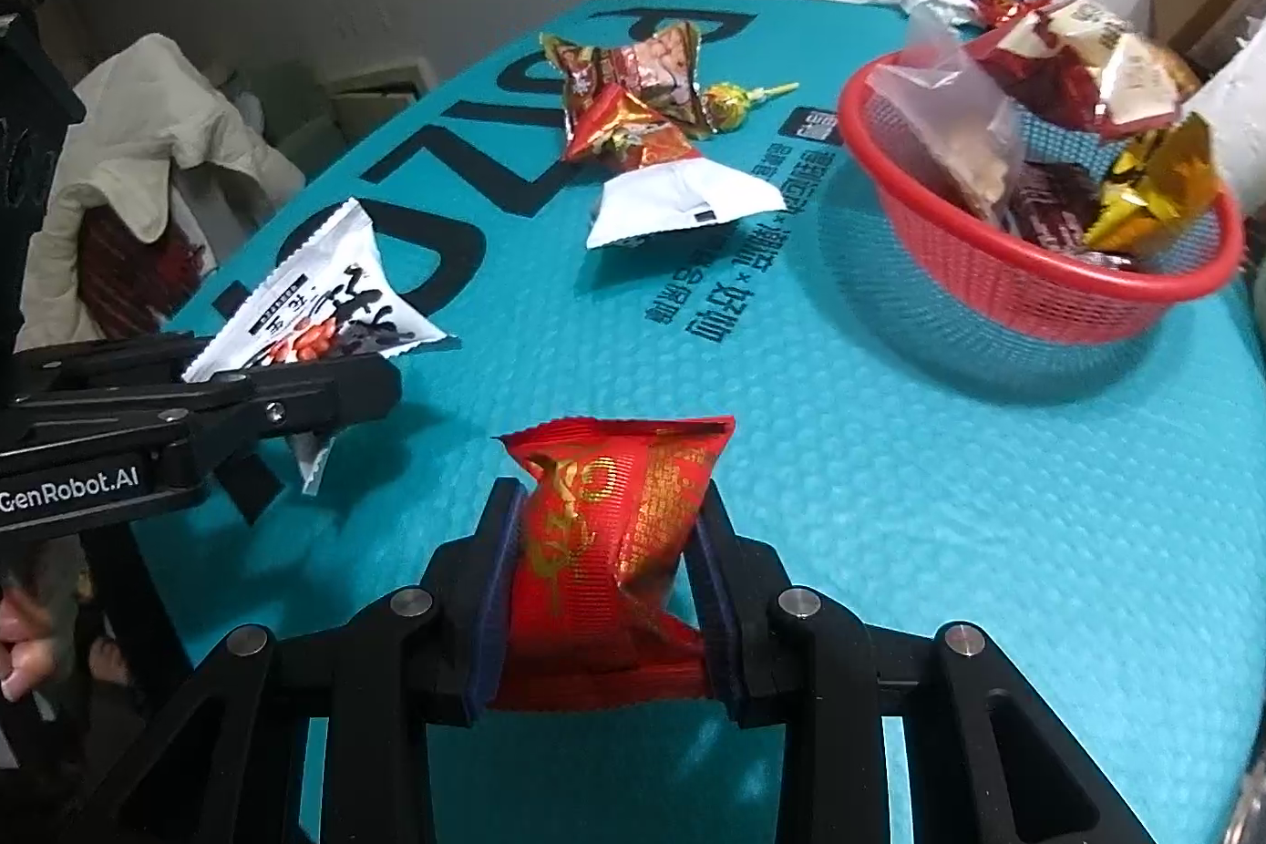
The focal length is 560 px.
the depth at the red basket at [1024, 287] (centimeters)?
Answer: Estimated at 13.0 centimeters.
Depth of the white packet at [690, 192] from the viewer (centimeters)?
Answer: The camera is 21.2 centimeters from the white packet at [690, 192].
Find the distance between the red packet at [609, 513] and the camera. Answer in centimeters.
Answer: 9.6 centimeters from the camera.
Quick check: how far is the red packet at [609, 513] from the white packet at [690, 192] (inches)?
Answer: 5.9 inches or so.
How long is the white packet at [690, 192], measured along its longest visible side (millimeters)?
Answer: It's 67 millimeters long.
